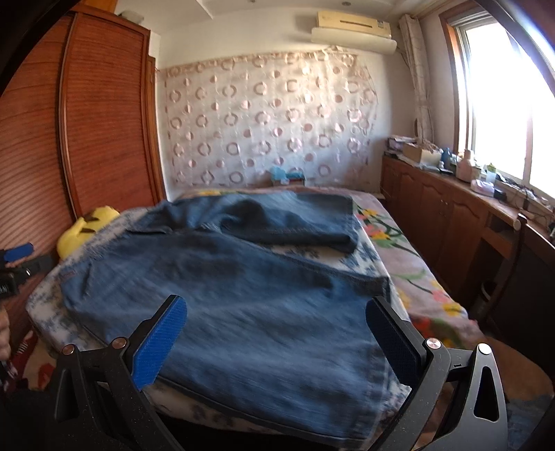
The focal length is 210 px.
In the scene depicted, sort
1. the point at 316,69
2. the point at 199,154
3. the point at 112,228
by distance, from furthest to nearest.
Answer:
the point at 199,154 → the point at 316,69 → the point at 112,228

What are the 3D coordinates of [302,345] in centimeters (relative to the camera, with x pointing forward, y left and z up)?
(14.0, -2.0, -7.7)

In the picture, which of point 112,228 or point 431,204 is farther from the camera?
point 431,204

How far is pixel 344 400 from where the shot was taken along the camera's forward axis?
0.101 meters

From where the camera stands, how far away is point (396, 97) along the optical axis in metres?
1.669

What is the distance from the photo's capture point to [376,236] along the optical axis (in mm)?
879

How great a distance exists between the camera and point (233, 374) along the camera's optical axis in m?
0.113

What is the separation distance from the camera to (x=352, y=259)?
26.1 cm

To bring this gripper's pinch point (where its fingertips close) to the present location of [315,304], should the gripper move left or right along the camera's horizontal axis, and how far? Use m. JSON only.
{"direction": "right", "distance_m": 0.033}

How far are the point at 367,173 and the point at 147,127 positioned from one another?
2096 mm

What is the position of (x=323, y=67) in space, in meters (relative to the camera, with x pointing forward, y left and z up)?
(1.636, -0.483, 1.715)

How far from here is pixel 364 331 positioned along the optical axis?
0.154 meters

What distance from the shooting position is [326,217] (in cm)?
33.2

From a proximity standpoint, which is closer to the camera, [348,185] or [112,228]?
[112,228]

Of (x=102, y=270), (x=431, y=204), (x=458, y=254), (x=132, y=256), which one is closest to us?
(x=102, y=270)

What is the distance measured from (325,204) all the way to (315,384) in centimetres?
30.3

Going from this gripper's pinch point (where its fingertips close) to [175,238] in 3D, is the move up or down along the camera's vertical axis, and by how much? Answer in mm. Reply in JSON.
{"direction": "up", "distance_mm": 36}

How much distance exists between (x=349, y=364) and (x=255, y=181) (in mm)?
2247

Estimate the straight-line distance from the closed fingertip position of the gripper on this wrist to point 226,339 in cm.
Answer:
5.2

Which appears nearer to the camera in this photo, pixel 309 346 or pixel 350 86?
pixel 309 346

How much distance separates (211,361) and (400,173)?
204.8 cm

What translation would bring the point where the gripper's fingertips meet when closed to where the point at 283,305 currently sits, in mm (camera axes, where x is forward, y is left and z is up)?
(43, -6, -19)

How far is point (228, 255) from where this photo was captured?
0.236 meters

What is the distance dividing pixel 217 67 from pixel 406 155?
2.077 meters

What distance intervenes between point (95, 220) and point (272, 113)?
1.866 meters

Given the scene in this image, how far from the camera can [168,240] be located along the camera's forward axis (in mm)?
268

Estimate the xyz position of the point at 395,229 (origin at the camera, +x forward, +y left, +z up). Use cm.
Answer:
(95.0, -59.7, 4.2)
